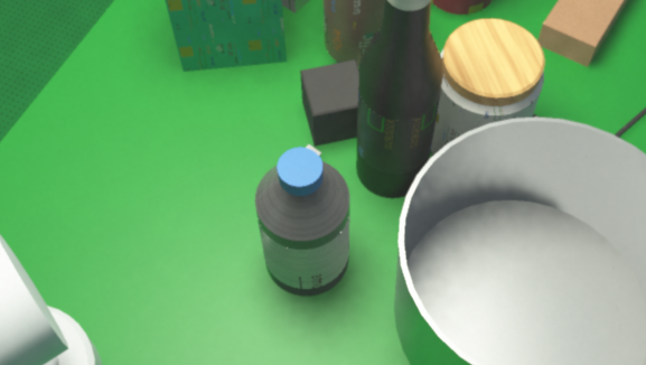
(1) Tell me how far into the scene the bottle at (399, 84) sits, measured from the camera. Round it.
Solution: approx. 0.58 m
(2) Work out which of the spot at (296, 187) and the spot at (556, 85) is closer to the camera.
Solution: the spot at (296, 187)
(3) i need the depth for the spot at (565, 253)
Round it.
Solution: approx. 0.68 m
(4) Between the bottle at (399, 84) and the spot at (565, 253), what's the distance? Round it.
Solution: approx. 0.21 m
